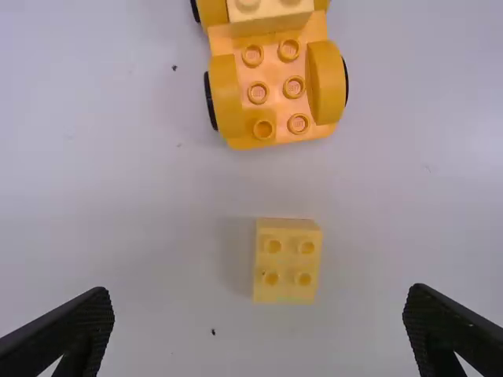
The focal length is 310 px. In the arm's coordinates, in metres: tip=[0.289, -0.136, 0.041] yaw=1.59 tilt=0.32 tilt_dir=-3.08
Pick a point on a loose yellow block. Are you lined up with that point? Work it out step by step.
Loose yellow block: pixel (287, 261)
Spot straight below the gripper: (261, 250)
Offset right in the image ≈ 0.012 m
Offset up in the image ≈ -0.006 m
Image right, in the arm's axes = (cos(yaw), sin(yaw)) = (cos(1.59), sin(1.59)) = (-0.019, 1.000)
Image up, in the arm's axes = (-sin(yaw), cos(yaw)) = (-1.000, -0.019)
Move = offset right × image right + offset up × image up = 0.012 × (-0.019, 1.000) + (-0.006) × (-1.000, -0.019) = (0.006, 0.012) m
Target = tip + move = (0.289, -0.136) + (0.006, 0.012) = (0.295, -0.124) m
Length of the move = √(0.006² + 0.012²) = 0.013 m
Lined up (within 0.02 m)? 0.013 < 0.02, so yes
